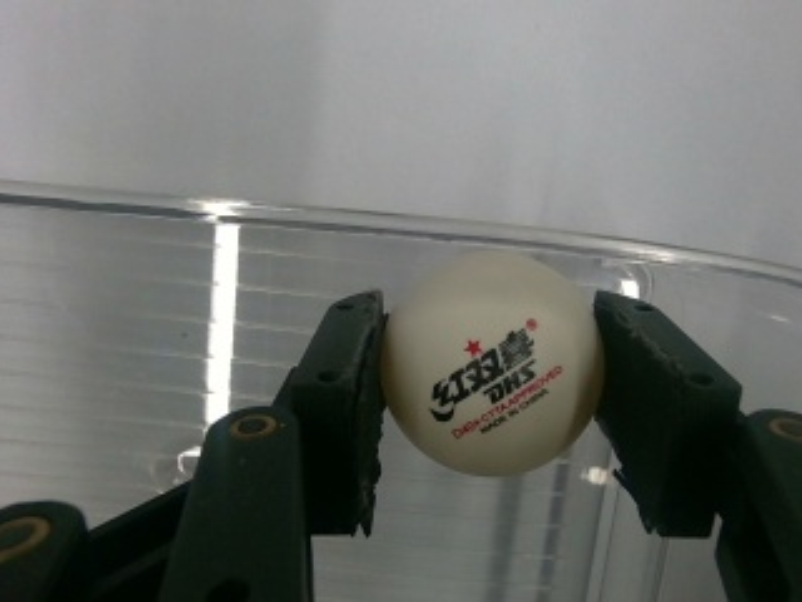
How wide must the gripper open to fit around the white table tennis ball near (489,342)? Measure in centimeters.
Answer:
3.7
